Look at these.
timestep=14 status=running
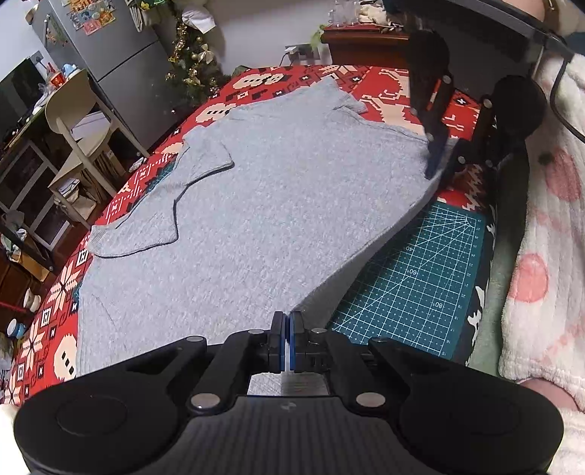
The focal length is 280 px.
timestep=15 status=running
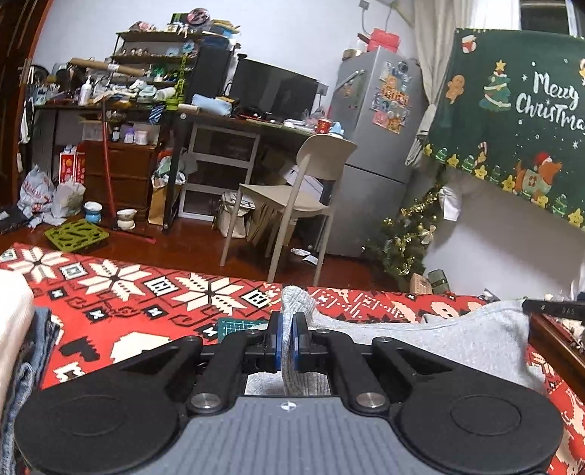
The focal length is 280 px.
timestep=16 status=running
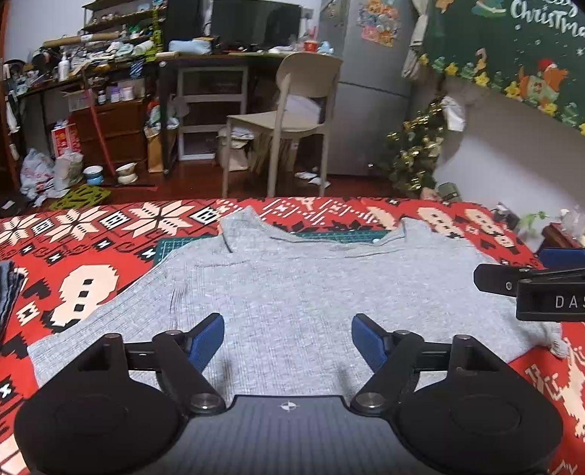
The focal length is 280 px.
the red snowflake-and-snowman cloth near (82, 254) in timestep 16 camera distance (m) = 0.256
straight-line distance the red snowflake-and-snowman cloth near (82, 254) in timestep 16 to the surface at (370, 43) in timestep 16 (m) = 1.649
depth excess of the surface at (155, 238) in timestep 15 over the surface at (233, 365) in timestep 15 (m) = 1.372
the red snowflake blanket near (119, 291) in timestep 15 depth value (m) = 0.286
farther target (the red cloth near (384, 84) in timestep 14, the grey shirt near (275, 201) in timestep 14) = red cloth
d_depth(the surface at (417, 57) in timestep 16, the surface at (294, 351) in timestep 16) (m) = 0.957
